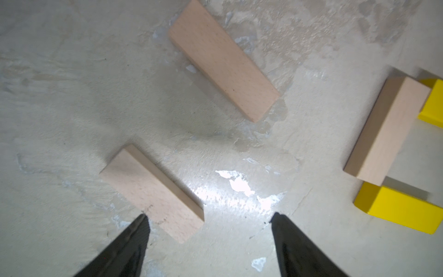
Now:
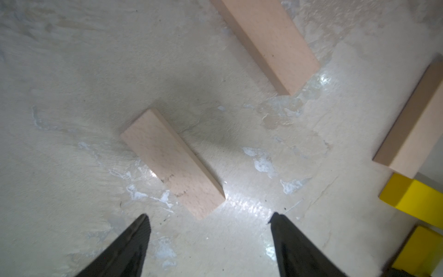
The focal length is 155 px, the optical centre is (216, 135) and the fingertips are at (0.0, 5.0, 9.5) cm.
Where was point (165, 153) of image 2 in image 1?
[142, 187]
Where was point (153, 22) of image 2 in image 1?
[122, 67]
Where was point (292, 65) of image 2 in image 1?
[253, 96]
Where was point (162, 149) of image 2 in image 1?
[139, 183]
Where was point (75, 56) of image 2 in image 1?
[52, 105]
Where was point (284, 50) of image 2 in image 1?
[244, 83]
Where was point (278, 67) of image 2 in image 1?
[240, 100]
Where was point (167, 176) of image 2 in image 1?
[146, 207]
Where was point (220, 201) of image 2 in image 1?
[200, 224]
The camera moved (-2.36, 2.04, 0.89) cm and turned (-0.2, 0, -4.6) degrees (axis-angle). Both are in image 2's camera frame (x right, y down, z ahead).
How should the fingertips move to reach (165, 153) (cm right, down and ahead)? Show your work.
Match in image 1: (142, 187)
Lens distortion: small
Corrected for the turn = (142, 187) rotated by (0.2, 0, 4.6) degrees = (138, 180)
Shift in x = 138 - 165 = -27 px
Pixels from centre = 138 - 216 = -78 px
Depth = (focal length · move right - pixels from centre · move ahead) / shift = (155 · (-2.36) - (-78) · 0.89) / (-27) = (-365.8 - (-69.42)) / (-27) = -296.38 / (-27) = 11.0 cm
Right of the camera = (x - centre x) · depth / focal length = (165 - 216) · 11.0 / 155 = -3.6 cm
Down from the camera = (y - centre y) · depth / focal length = (153 - 135) · 11.0 / 155 = 1.3 cm
Offset = (right, down, depth) - fingertips = (-3.6, 1.3, 11.0) - (0.0, 5.0, 9.5) = (-3.6, -3.7, 1.5) cm
If I closed now, would that point be between the fingertips? no
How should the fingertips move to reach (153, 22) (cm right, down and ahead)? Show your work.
Match in image 1: (122, 67)
Lens distortion: small
Corrected for the turn = (122, 67) rotated by (0.2, 0, 4.6) degrees = (128, 59)
Shift in y = 59 - 22 = 37 px
Pixels from centre = 59 - 135 = -76 px
Depth = (focal length · move down - pixels from centre · move ahead) / shift = (155 · 2.04 - (-76) · 0.89) / 37 = (316.2 - (-67.64)) / 37 = 383.84 / 37 = 10.4 cm
Right of the camera ≈ -4.2 cm
Down from the camera ≈ -7.1 cm
Offset = (right, down, depth) - fingertips = (-4.2, -7.1, 10.4) - (0.0, 5.0, 9.5) = (-4.2, -12.1, 0.9) cm
If I closed now, would that point be between the fingertips? no
